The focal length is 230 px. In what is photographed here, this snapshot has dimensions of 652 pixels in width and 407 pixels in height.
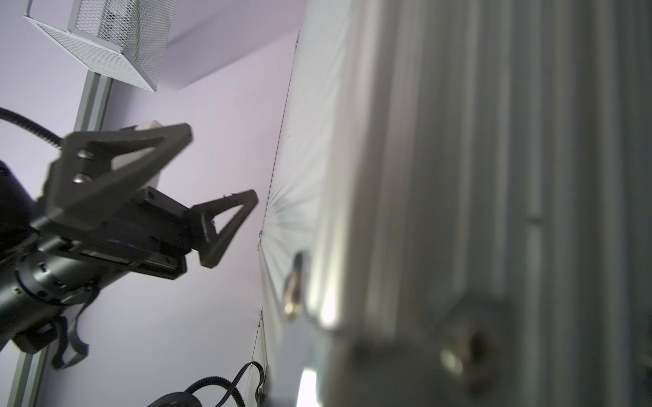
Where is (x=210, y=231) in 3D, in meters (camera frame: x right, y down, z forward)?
(-0.121, 0.032, 0.236)

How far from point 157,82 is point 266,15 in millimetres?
272

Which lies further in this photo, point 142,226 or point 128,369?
point 128,369

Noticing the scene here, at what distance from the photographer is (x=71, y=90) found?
42.2 cm

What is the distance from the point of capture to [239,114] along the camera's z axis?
50.7 centimetres

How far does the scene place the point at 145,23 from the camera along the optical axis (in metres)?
0.365

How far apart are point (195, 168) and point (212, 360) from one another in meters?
0.406

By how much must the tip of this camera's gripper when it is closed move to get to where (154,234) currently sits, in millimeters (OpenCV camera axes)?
(-150, -21, 101)

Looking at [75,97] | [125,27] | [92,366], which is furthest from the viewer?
[92,366]

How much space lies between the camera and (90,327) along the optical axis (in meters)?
0.451

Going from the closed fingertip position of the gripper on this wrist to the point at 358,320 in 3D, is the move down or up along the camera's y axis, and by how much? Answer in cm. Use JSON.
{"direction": "up", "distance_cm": 2.5}

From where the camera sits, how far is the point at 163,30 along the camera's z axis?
1.378ft

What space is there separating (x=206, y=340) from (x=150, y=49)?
21.68 inches

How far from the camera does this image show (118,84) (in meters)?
0.442

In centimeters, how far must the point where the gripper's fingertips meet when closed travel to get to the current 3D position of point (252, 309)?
50.7

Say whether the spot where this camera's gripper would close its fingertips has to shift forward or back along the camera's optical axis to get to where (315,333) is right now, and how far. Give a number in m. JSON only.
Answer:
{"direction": "back", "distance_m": 0.037}

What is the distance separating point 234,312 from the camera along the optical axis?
0.521m

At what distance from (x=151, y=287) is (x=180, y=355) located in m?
0.153

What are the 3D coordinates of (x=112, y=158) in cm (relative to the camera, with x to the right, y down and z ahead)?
(-15.5, -2.6, 16.4)

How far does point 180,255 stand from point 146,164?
0.367ft

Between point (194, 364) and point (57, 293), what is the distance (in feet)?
1.481

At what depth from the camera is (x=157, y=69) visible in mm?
433

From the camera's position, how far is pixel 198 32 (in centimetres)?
48.5

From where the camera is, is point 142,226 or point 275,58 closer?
point 142,226

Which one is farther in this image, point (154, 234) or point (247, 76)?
point (247, 76)

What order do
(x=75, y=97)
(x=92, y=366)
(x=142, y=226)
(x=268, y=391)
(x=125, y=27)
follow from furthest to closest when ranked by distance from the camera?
1. (x=92, y=366)
2. (x=75, y=97)
3. (x=125, y=27)
4. (x=268, y=391)
5. (x=142, y=226)

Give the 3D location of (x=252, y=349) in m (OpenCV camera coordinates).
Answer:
(-0.177, 0.334, 0.538)
